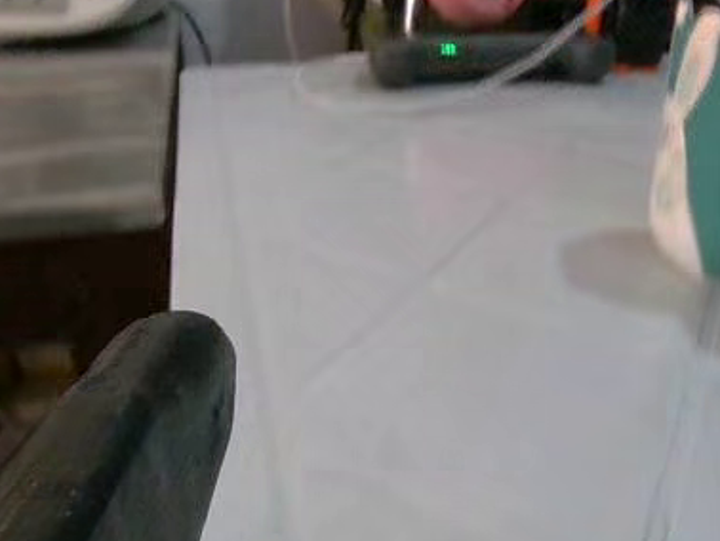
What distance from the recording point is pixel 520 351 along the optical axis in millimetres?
258

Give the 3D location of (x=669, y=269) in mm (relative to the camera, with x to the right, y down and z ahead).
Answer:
(129, 0, 312)

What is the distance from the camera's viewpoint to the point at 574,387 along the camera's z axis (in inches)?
9.39

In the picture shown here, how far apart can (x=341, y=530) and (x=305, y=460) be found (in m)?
0.029

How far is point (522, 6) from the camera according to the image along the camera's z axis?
27.53 inches

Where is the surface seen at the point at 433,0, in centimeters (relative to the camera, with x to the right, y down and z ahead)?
(6.1, -22.0, 64.5)

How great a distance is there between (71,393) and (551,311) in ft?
0.744

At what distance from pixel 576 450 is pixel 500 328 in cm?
7.1

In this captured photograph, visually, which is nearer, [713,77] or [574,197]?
[713,77]

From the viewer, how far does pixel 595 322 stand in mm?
274

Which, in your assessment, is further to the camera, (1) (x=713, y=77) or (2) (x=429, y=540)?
(1) (x=713, y=77)

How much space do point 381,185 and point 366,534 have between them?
0.250 meters

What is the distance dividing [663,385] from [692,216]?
7.9 cm

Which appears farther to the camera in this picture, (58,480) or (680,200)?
(680,200)

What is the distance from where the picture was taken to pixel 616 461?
205 millimetres

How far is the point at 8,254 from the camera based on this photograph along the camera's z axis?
39.5cm

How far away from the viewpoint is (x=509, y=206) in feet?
1.252

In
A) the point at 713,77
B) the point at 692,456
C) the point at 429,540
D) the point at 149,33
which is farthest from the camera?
the point at 149,33

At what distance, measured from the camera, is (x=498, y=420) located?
0.224 metres

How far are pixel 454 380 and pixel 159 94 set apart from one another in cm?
40.6

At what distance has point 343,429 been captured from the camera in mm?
223

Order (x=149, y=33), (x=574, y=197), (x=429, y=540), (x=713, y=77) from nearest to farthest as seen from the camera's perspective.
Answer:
(x=429, y=540) < (x=713, y=77) < (x=574, y=197) < (x=149, y=33)

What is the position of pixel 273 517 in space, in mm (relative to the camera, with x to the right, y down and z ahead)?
(-21, 62, 192)
